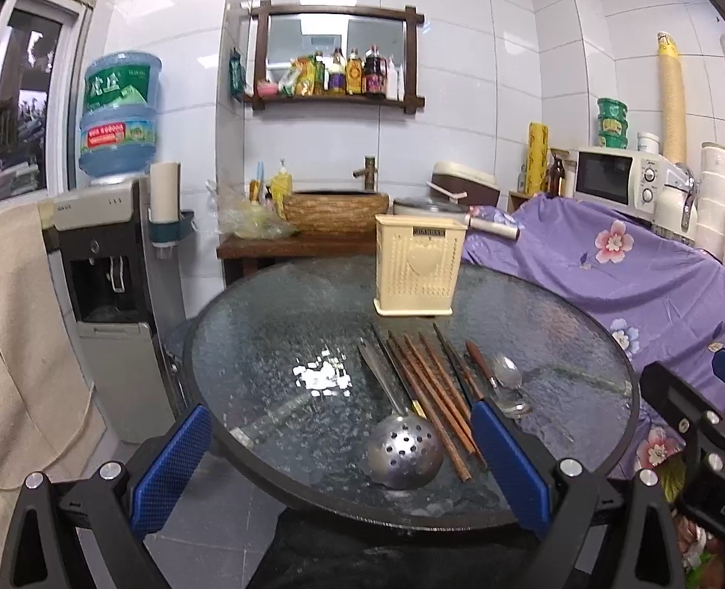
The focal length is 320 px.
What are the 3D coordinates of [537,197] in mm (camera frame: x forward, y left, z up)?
(1261, -804, 448)

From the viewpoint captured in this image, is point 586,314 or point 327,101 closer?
point 586,314

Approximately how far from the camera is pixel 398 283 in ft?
1.719

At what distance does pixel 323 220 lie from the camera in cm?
102.0

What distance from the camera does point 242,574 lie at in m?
0.589

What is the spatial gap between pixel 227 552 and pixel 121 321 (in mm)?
772

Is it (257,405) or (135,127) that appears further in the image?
(135,127)

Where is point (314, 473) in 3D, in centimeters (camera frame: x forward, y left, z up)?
(24.2, 4.0, -15.4)

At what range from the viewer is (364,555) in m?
0.196

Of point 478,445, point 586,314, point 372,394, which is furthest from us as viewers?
point 586,314

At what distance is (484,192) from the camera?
1236 mm

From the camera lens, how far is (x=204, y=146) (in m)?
0.878

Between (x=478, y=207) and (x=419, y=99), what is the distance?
55.8 cm

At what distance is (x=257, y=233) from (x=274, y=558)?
3.136 feet

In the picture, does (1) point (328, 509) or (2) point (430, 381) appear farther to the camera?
(2) point (430, 381)

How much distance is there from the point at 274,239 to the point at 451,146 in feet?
3.155

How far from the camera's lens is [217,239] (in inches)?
39.46

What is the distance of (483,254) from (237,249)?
826mm

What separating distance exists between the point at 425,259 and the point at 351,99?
104.3 cm

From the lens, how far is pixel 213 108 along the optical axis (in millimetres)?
834

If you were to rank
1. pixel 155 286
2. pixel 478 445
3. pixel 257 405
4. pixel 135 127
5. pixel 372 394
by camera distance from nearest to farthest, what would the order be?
pixel 478 445 → pixel 257 405 → pixel 372 394 → pixel 135 127 → pixel 155 286

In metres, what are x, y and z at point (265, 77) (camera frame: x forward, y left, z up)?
(1.128, 0.408, 0.966)

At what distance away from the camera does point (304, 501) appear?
0.702ft
